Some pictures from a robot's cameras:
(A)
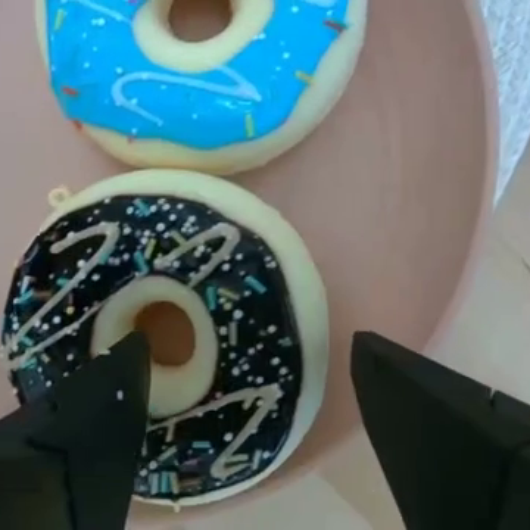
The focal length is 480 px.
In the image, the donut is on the left.
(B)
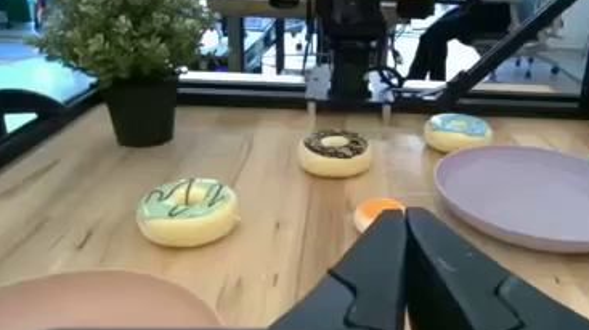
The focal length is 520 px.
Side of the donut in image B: left.
